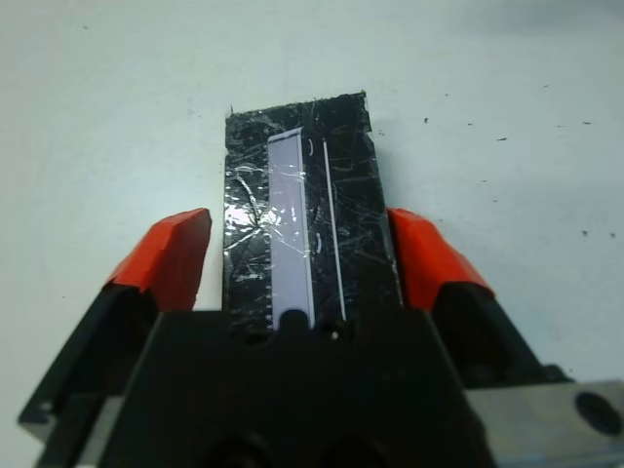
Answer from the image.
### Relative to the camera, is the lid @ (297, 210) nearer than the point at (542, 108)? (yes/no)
Yes

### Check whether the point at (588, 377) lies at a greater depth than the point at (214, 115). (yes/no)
No

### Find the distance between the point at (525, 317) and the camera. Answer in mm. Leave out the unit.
117

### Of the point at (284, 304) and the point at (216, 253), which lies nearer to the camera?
point at (284, 304)

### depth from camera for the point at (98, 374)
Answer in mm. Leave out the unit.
64

